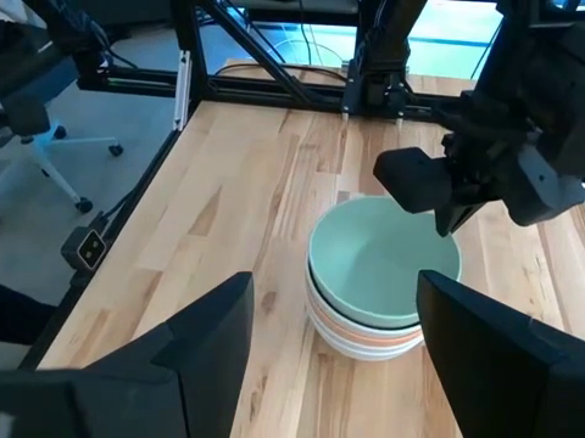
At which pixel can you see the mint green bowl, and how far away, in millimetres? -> x=379, y=263, 411 millimeters
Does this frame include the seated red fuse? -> no
